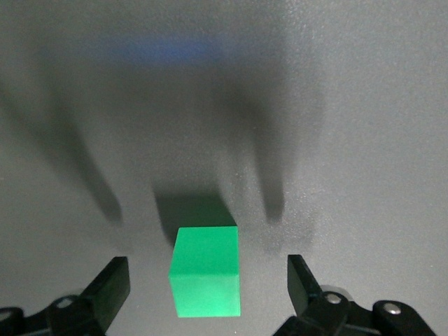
Please tell me the depth of the spot at pixel [299, 181] as seen from the camera.
(1) 398 mm (2) 84 mm (3) 141 mm (4) 237 mm
=> (3) 141 mm
Tell me the distance between the small green cube at [205, 272] and the spot at pixel [167, 169].
(1) 54 mm (2) 115 mm
=> (1) 54 mm
So how far away from us is the small green cube at [205, 272] in this picture?
(1) 133 mm (2) 65 mm
=> (1) 133 mm
What's the camera depth reading for the spot at pixel [229, 140]?
(1) 58 mm (2) 130 mm (3) 87 mm
=> (2) 130 mm
Between the spot at pixel [46, 211] and the spot at pixel [11, 179], how far is it?
(1) 24 mm (2) 12 mm (3) 51 mm (4) 6 mm
=> (1) 24 mm
please estimate depth for the spot at pixel [328, 140]
(1) 130 mm (2) 198 mm
=> (1) 130 mm
